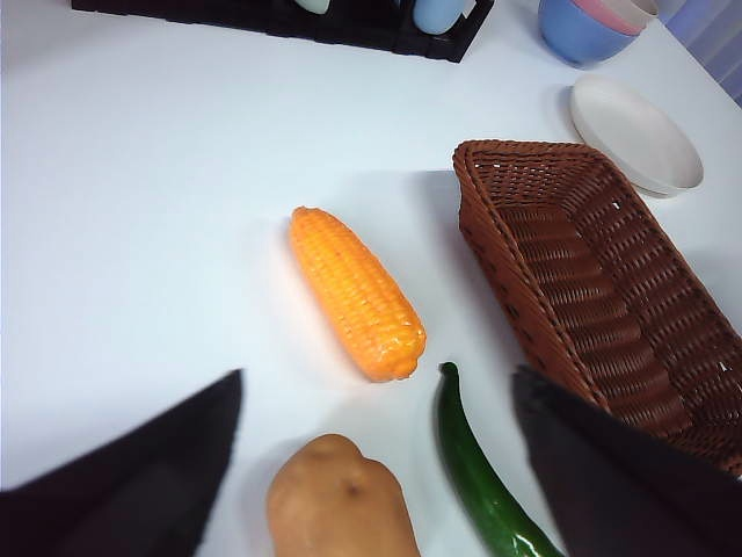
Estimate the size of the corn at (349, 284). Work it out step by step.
Real size ≈ 14.1 cm
Edge pixels: (298, 207), (410, 374)
Size in pixels = √((410 - 298)² + (374 - 207)²) = 201 px
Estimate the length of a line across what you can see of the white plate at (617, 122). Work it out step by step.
Real size ≈ 19.9 cm
Edge pixels: (575, 85), (693, 187)
Size in pixels = √((693 - 575)² + (187 - 85)²) = 156 px
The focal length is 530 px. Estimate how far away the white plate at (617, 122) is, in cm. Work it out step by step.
Distance = focal length × real size / size in pixels = 530 × 19.9 / 156 = 67.6 cm
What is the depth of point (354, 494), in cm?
23.8
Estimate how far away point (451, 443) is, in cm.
32.5
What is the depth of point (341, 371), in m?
0.349
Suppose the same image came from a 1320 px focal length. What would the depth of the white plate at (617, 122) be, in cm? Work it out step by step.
Distance = focal length × real size / size in pixels = 1320 × 19.9 / 156 = 168.4 cm
